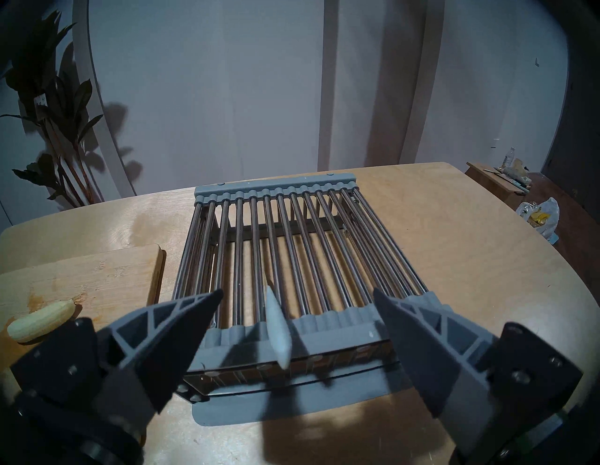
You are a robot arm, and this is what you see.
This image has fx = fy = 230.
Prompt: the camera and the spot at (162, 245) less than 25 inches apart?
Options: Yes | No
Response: Yes

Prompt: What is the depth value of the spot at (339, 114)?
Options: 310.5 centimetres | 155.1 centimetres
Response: 155.1 centimetres

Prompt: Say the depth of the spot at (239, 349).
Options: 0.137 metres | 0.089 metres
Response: 0.137 metres

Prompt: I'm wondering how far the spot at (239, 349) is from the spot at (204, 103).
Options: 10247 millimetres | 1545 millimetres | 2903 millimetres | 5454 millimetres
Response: 1545 millimetres

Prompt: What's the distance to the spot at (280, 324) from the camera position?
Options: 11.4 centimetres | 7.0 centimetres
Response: 11.4 centimetres

